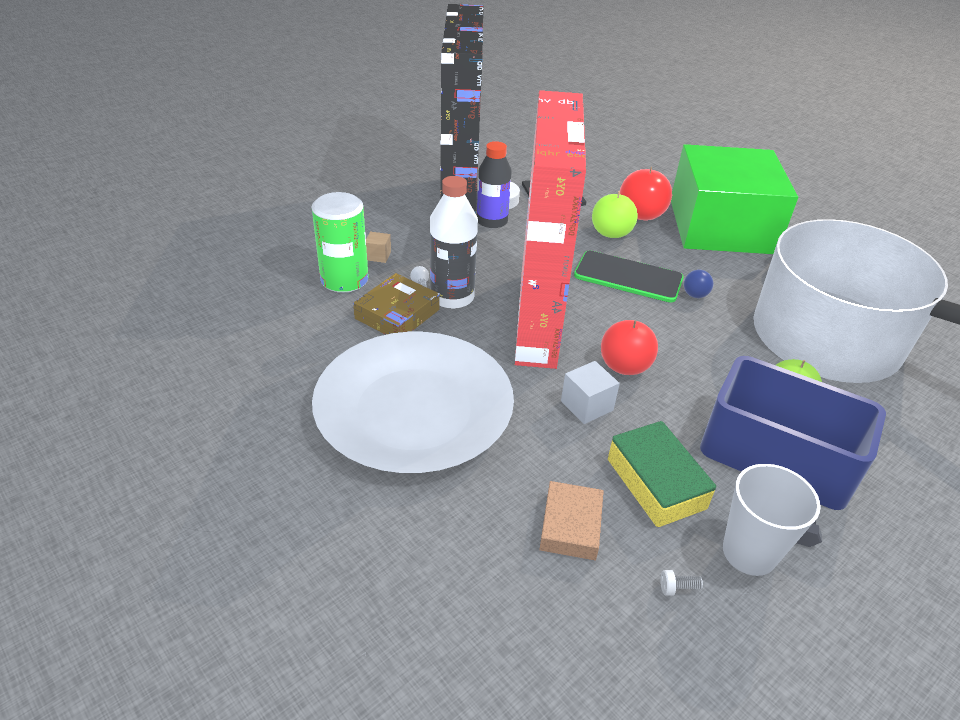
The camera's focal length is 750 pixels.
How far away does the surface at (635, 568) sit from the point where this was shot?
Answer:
I'd estimate 0.715 meters.
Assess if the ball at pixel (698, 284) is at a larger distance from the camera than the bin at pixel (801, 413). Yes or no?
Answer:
Yes.
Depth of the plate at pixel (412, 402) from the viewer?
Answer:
The plate at pixel (412, 402) sits about 0.865 meters away.
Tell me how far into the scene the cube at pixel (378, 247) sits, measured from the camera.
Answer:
Its depth is about 1.065 meters.
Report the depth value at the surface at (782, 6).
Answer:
Somewhere near 2.104 meters.
